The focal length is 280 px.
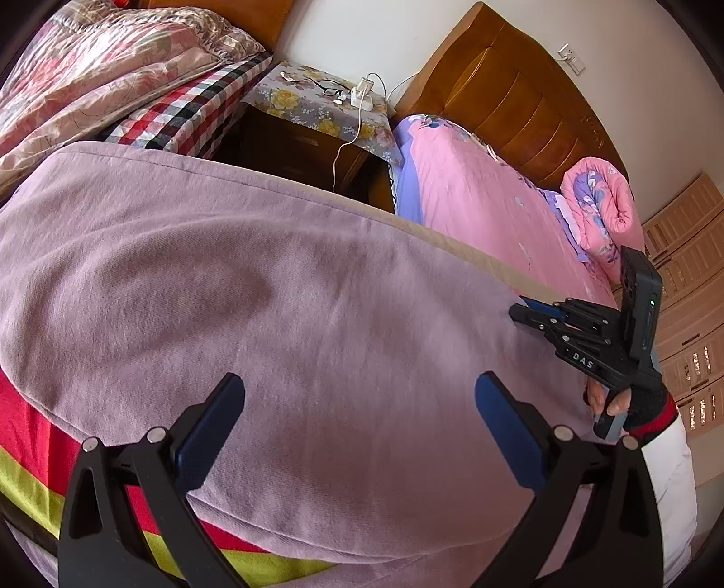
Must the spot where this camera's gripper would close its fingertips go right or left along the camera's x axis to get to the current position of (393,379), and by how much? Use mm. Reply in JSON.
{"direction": "right", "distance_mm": 21}

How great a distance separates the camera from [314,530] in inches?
3.87

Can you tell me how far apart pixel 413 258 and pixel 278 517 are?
0.208 m

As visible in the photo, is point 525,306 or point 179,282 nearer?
point 179,282

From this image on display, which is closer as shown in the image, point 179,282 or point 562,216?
point 179,282

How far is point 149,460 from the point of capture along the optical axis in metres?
0.049

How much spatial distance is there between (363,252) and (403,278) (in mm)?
37

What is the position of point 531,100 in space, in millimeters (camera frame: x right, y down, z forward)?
(737, -855, 809)

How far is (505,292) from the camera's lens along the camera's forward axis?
0.274m

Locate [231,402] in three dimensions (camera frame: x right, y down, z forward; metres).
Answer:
(-0.049, 0.040, 0.093)

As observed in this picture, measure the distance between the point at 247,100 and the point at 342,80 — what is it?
0.466 meters

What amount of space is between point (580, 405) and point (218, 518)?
39.7 cm

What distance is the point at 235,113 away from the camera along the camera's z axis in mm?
691

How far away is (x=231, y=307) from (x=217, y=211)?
0.074 metres

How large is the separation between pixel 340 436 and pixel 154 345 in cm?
10.9

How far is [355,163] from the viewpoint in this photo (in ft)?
3.111

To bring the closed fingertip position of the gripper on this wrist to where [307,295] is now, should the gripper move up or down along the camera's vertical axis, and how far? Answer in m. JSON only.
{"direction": "up", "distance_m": 0.036}

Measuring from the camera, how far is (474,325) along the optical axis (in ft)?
0.734

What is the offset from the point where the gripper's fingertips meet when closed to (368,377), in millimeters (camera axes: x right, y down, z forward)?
(5, 13, 34)

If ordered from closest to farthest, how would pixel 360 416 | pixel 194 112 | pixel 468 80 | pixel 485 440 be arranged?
pixel 360 416 < pixel 485 440 < pixel 194 112 < pixel 468 80

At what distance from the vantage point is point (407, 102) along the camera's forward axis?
3.093 ft

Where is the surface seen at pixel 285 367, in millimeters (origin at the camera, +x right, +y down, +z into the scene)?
(-41, 38, 145)

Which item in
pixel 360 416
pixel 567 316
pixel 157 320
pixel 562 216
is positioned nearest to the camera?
pixel 157 320

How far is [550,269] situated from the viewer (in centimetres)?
70.7

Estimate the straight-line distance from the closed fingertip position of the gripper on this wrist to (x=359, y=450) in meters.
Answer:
0.049

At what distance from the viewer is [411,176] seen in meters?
0.811
